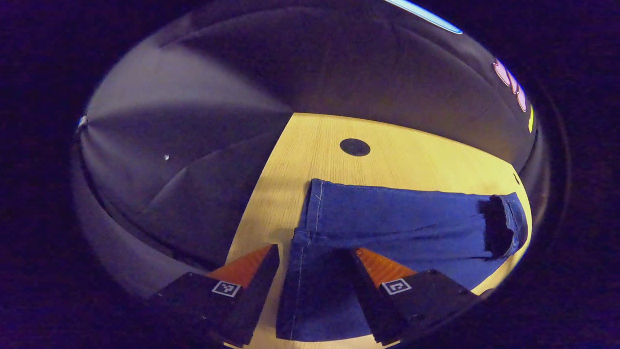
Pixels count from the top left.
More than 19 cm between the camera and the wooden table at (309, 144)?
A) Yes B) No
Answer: A
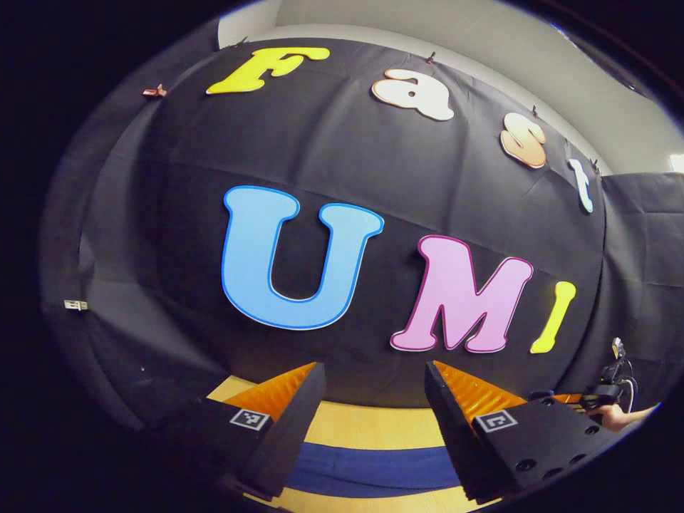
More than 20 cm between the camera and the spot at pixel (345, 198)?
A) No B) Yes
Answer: B
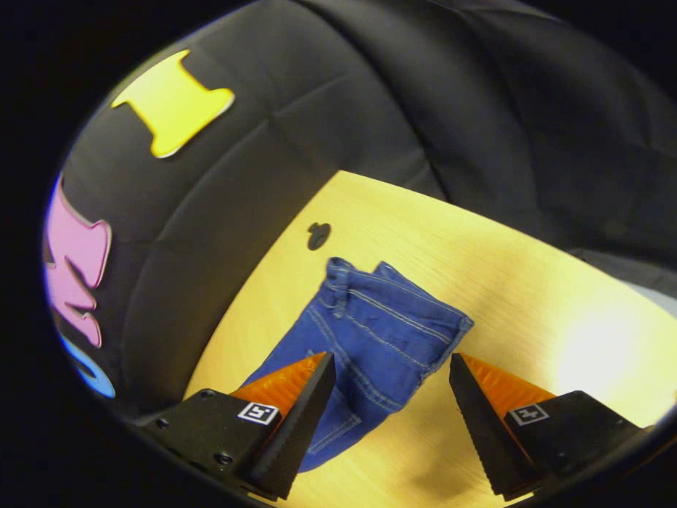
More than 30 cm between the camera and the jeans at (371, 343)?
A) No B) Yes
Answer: A
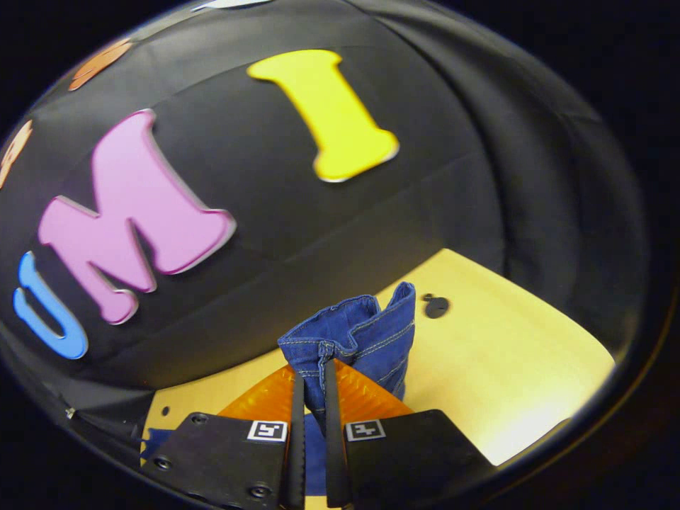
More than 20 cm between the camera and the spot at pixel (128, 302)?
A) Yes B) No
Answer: A
